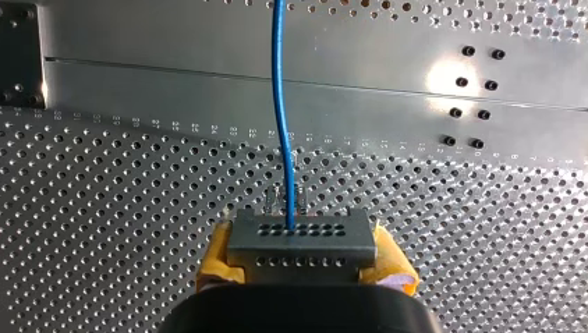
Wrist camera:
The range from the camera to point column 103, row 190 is 45.5 centimeters.
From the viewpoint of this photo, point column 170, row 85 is 42.5 centimeters away.
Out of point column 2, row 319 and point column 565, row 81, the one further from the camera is point column 2, row 319.
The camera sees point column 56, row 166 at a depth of 44.7 centimeters.
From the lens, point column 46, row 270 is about 48.0 centimeters away.
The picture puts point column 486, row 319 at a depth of 50.6 centimeters.
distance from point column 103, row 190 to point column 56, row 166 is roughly 5.3 centimeters
